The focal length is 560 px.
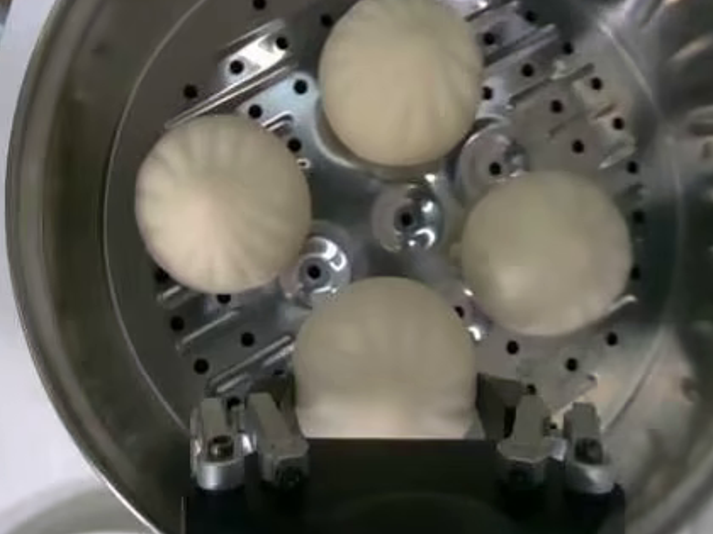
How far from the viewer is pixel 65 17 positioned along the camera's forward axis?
0.192m

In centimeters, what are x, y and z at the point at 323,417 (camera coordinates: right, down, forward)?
(-1.3, 5.9, 22.1)

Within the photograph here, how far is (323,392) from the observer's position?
221 mm

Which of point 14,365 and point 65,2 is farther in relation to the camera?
point 14,365

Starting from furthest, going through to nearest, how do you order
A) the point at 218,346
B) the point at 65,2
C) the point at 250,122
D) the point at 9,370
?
the point at 9,370
the point at 218,346
the point at 250,122
the point at 65,2

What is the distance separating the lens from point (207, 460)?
5.74 inches

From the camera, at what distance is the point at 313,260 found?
0.868 feet

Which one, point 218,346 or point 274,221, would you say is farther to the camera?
point 218,346

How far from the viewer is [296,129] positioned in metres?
0.266

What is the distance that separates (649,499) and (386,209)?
161 millimetres

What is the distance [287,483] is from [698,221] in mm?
214

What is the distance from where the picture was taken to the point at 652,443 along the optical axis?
23.3 cm

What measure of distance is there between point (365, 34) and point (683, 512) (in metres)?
0.223

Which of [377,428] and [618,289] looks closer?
[377,428]

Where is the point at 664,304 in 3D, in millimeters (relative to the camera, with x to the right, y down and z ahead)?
(148, 18, 265)

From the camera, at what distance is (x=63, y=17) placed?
0.192m

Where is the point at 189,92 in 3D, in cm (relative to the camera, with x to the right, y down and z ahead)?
(-8.1, -8.4, 26.7)

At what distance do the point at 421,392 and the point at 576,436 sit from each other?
69 mm

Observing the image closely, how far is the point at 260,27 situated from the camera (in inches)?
10.48

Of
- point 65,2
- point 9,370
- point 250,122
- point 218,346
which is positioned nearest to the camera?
point 65,2

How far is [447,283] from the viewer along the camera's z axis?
0.268 metres

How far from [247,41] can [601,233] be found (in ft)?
0.608

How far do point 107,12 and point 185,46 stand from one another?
54mm
